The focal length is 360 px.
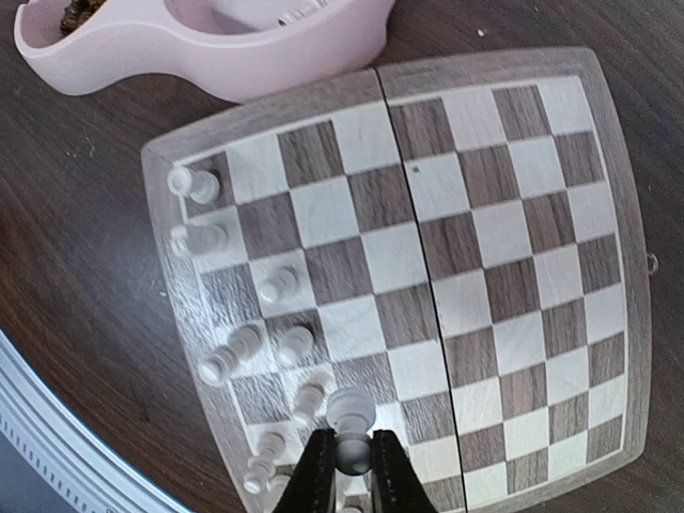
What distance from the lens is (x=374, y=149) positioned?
17.7cm

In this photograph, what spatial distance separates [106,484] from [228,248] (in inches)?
10.37

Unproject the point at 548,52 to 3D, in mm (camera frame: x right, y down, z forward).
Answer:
(119, -118, 169)

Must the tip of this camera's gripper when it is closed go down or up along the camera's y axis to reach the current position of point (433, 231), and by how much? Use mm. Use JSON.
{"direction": "up", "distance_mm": 66}

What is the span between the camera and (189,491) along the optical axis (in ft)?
0.734

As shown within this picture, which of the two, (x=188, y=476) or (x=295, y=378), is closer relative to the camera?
(x=295, y=378)

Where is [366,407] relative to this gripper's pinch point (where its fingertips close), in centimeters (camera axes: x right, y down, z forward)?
(0.4, -0.5, 1.7)

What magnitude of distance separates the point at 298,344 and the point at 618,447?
231 millimetres

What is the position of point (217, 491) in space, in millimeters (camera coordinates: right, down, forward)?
(-98, 180, 222)

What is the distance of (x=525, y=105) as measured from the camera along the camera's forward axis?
171 mm

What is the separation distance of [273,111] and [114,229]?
0.138 metres

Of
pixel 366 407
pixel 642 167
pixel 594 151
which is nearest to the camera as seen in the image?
pixel 366 407

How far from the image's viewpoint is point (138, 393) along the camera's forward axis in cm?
22.0

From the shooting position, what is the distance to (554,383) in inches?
7.04

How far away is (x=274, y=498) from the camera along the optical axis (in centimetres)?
19.3

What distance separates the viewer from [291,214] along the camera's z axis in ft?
0.596

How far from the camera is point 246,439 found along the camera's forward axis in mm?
192

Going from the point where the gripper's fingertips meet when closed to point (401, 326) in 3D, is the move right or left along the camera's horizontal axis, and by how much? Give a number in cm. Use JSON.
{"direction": "right", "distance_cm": 2.6}

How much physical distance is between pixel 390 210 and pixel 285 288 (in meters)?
0.066

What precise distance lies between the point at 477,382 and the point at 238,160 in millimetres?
175

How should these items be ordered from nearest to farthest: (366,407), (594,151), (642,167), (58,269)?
(366,407) → (594,151) → (642,167) → (58,269)

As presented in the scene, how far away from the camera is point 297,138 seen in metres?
0.179

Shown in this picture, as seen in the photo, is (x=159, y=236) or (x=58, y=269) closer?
(x=159, y=236)

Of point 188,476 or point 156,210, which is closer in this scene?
point 156,210

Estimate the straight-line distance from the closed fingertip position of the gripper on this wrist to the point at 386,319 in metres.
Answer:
0.094

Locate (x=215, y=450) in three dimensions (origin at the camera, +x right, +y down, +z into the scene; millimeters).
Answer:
(-93, 139, 220)

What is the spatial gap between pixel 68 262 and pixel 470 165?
28.2 cm
